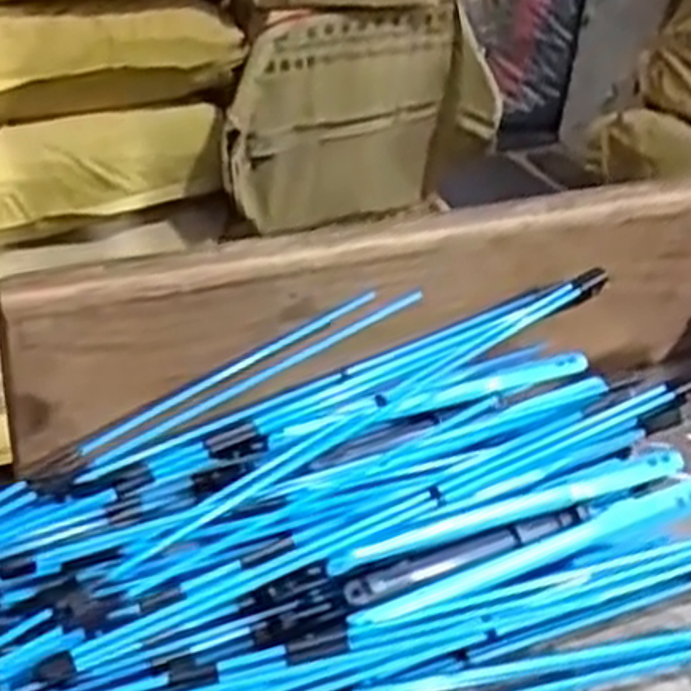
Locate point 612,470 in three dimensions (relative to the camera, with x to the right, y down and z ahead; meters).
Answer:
(0.098, 0.046, 0.423)

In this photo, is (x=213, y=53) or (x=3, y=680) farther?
(x=213, y=53)

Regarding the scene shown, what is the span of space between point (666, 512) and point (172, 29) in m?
1.091

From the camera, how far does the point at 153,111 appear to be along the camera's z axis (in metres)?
1.387

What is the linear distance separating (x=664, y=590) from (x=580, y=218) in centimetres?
15.9

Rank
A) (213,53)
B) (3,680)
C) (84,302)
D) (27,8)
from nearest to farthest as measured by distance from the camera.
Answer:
(3,680)
(84,302)
(27,8)
(213,53)

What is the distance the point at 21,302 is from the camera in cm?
39.7

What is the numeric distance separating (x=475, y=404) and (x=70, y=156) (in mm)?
992

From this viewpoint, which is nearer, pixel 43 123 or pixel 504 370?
pixel 504 370

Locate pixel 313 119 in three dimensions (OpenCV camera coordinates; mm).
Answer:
(-41, -295, 1460)

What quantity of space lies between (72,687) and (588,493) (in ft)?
0.619

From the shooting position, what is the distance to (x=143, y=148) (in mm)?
1387

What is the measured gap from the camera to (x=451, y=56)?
149.7cm

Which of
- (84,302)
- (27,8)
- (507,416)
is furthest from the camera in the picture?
(27,8)

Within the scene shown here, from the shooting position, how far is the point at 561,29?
2.488m

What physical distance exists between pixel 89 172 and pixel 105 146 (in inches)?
2.36

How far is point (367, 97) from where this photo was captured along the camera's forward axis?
148.6 centimetres

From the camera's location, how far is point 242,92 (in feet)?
4.462

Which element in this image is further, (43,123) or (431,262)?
(43,123)

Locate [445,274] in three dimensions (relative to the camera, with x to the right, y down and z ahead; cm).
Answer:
(4.1, -3.0, 46.7)

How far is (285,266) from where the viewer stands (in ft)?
1.428

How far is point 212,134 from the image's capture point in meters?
1.424

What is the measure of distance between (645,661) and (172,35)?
1111 millimetres
